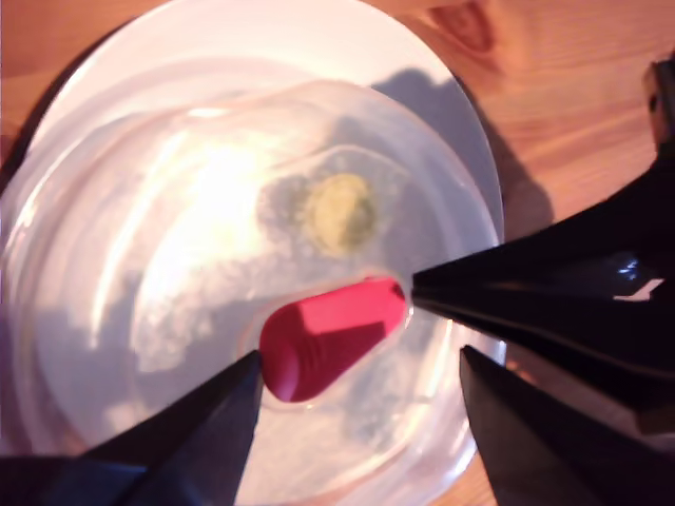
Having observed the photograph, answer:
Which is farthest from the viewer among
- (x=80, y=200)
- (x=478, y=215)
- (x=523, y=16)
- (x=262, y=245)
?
(x=523, y=16)

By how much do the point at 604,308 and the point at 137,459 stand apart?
11.7cm

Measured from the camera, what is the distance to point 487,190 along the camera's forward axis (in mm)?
234

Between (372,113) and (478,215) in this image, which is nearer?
(372,113)

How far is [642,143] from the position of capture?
309 millimetres

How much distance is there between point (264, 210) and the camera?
0.186 m

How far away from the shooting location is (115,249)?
160 millimetres

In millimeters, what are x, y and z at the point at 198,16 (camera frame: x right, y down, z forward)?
(-50, -82, 158)

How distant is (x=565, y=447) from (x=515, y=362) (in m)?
0.210

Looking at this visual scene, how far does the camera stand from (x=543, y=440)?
8.6 centimetres

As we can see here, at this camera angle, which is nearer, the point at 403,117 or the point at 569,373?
the point at 569,373

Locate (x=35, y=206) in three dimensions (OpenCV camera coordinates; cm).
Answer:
(-9.5, -1.7, 14.6)

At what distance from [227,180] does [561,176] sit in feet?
0.647

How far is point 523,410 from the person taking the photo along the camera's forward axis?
95 millimetres

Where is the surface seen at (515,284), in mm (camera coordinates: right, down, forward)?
(50, 6, 144)

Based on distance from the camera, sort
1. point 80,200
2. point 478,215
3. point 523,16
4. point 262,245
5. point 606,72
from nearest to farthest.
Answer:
point 80,200 < point 262,245 < point 478,215 < point 523,16 < point 606,72

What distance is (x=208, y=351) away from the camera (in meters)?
0.181

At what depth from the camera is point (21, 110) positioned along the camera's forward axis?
0.154 metres

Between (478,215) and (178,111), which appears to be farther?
(478,215)

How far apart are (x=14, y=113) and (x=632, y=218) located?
0.191 metres

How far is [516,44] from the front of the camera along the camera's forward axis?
24.9 centimetres

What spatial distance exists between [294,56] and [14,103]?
0.095 meters

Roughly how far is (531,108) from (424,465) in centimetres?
19.3
